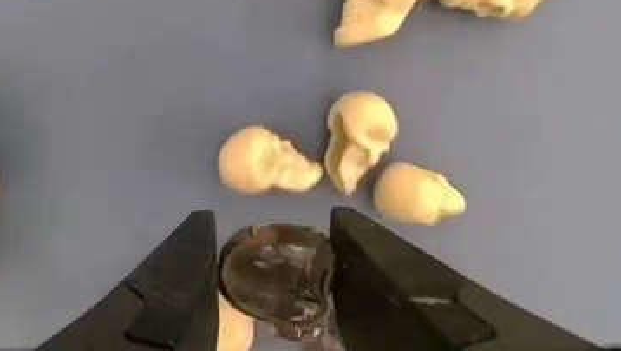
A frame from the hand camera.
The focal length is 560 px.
i need the depth for the small dark grey skull trinket at (274, 273)

9.7 cm

Camera-to-spot at pixel (521, 146) range?

16.2 cm

Which of the two, the spot at pixel (342, 235) or the spot at pixel (195, 91), is further from the camera?

The spot at pixel (195, 91)

I want to know how far the spot at pixel (443, 138) is from the camera.

15.4 cm

Quick one: depth of the spot at pixel (221, 79)?

13.4 cm

Can you tell how far the spot at pixel (372, 167) is from the camera?

15.0 cm

Not the pixel distance, the real one: how far is the small dark grey skull trinket at (274, 273) from the spot at pixel (195, 91)?

5.6 cm

